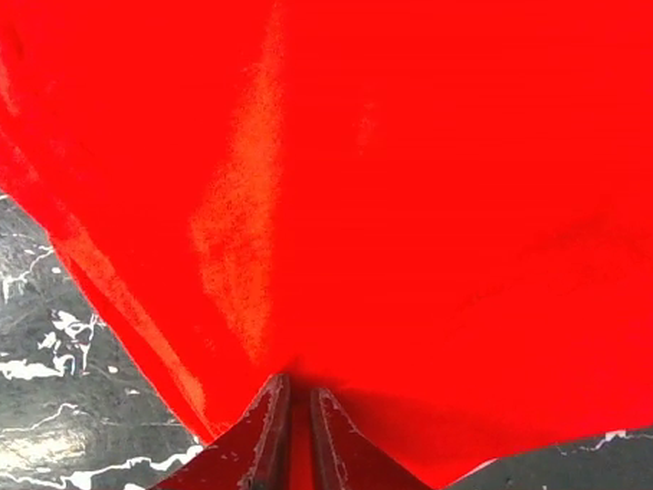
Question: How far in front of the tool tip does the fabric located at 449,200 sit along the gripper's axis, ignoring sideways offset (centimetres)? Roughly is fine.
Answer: Roughly 2 centimetres ahead of the tips.

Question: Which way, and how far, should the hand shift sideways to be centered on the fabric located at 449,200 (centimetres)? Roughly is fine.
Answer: 3 centimetres to the right, roughly.

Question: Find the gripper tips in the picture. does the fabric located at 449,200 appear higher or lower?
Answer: The fabric located at 449,200 is higher in the picture.

